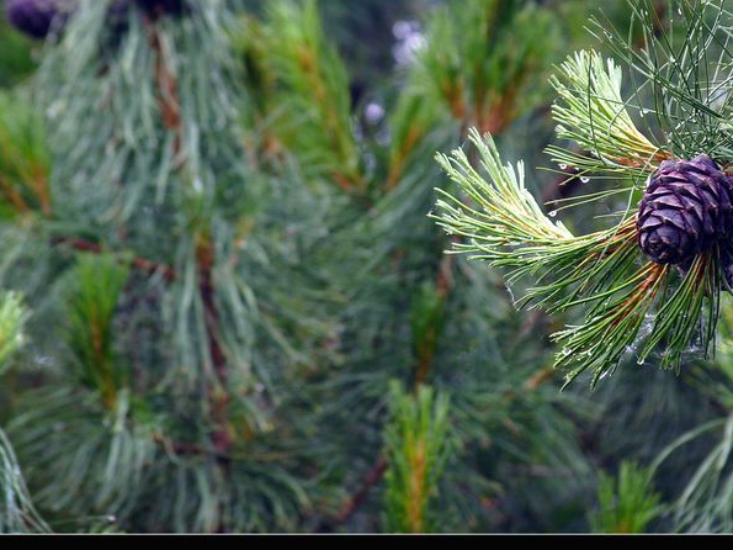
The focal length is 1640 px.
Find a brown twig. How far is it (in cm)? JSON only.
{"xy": [214, 344], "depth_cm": 124.5}
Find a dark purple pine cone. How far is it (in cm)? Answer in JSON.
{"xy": [694, 216], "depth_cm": 80.8}
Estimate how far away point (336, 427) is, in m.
1.254
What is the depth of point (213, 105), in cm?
126.9
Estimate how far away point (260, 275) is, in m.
1.259
